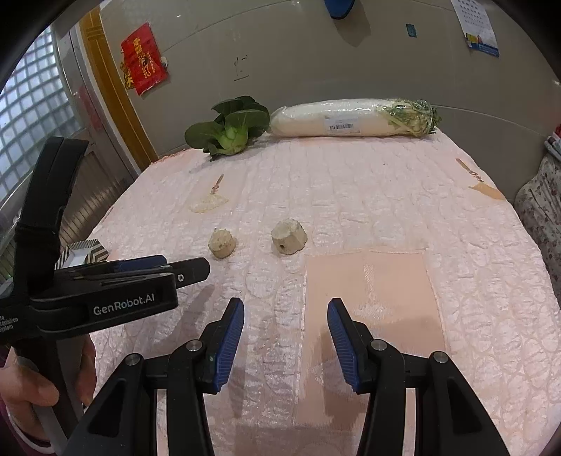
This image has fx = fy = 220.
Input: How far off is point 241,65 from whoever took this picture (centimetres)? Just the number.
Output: 48.1
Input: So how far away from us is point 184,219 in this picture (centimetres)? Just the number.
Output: 28.7
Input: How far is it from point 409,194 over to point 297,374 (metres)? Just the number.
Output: 0.209
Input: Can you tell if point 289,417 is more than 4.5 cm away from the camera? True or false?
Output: true
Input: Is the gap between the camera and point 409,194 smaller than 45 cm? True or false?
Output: true
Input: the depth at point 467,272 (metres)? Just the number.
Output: 0.126
